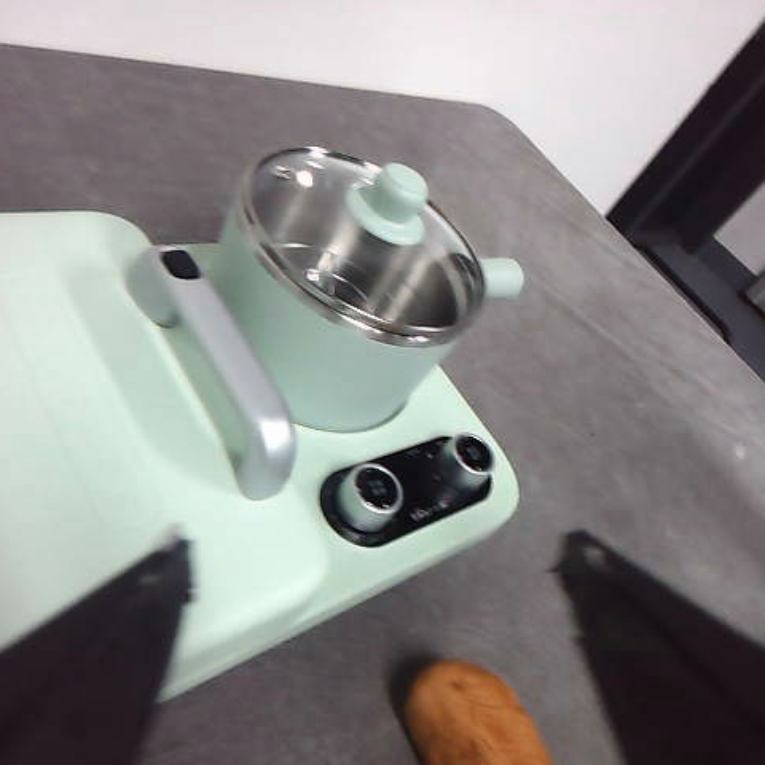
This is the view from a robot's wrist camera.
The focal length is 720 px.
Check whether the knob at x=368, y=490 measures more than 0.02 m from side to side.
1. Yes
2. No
1
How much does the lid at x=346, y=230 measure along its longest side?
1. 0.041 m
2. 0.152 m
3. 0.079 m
2
